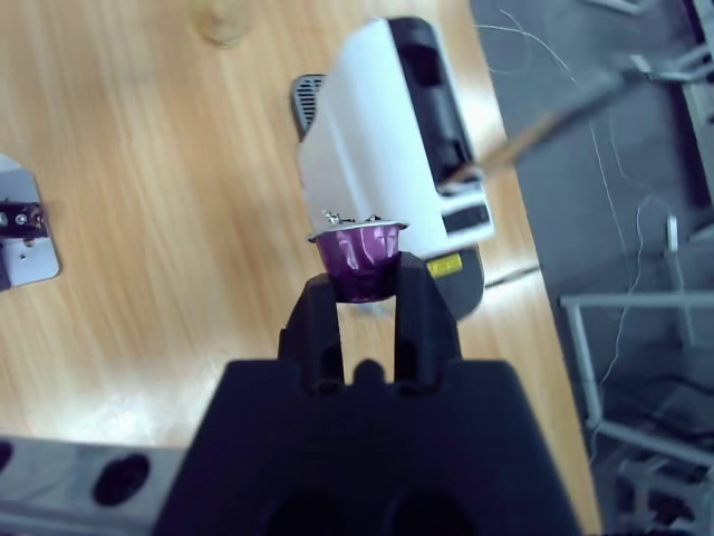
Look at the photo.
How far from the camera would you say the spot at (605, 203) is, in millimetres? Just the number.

2032

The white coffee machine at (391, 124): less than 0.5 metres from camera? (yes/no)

yes

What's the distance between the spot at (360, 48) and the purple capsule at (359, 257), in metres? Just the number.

0.240

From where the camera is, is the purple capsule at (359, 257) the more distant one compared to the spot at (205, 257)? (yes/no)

no

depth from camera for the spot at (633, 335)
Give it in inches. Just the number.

81.9

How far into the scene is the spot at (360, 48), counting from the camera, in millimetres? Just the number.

269

